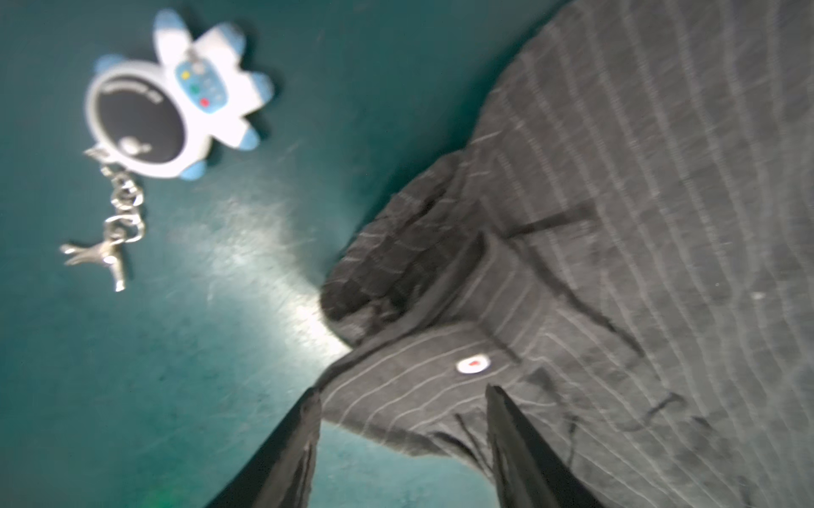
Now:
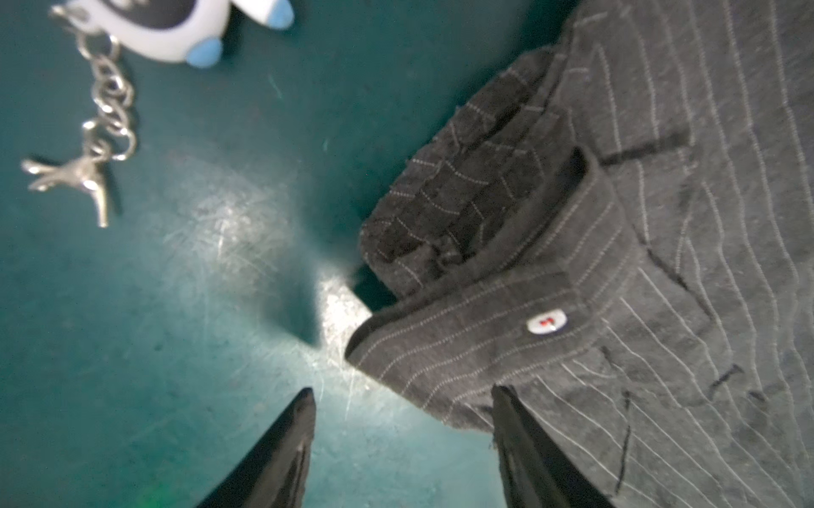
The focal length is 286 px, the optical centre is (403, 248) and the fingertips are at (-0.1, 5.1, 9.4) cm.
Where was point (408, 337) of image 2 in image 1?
[359, 382]
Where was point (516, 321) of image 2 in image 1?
[447, 364]
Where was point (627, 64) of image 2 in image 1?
[525, 163]
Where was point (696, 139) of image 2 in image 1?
[603, 210]
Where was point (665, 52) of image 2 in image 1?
[561, 149]
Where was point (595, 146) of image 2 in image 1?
[512, 219]
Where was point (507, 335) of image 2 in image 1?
[443, 375]
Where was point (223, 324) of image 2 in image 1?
[213, 360]
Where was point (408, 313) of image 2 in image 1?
[356, 361]
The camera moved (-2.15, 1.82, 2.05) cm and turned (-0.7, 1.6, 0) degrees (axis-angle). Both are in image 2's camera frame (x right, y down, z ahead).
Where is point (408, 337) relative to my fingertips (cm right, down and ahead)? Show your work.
Same point in image 1: (359, 382)
Lens distortion: small
Without the rotation = (359, 382) rotated by (0.7, -1.6, 0) degrees = (351, 378)
Shift in x = 351 - 408 = -57 px
Pixels from centre = 351 - 403 = -52 px
Depth = (focal length × move right - pixels from centre × move ahead) / shift = (286 × (-2.15) - (-52) × 2.05) / (-57) = (-614.9 - (-106.6)) / (-57) = -508.3 / (-57) = 8.9 cm
Right of the camera ≈ 0.2 cm
Down from the camera ≈ 2.6 cm
Offset = (right, down, depth) - fingertips = (0.2, 2.6, 8.9) - (-0.1, 5.1, 9.4) = (0.3, -2.5, -0.5) cm
Would closing now pinch that exact spot? no
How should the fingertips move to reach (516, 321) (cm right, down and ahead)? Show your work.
Same point in image 1: (447, 364)
Lens distortion: small
Without the rotation = (447, 364) rotated by (0.7, -1.6, 0) degrees = (439, 360)
Shift in x = 439 - 516 = -77 px
Pixels from centre = 439 - 403 = 36 px
Depth = (focal length × move right - pixels from centre × move ahead) / shift = (286 × (-2.15) - 36 × 2.05) / (-77) = (-614.9 - 73.8) / (-77) = -688.7 / (-77) = 8.9 cm
Right of the camera ≈ 3.6 cm
Down from the camera ≈ 2.1 cm
Offset = (right, down, depth) - fingertips = (3.6, 2.1, 8.9) - (-0.1, 5.1, 9.4) = (3.7, -3.0, -0.5) cm
Would closing now pinch that exact spot? no
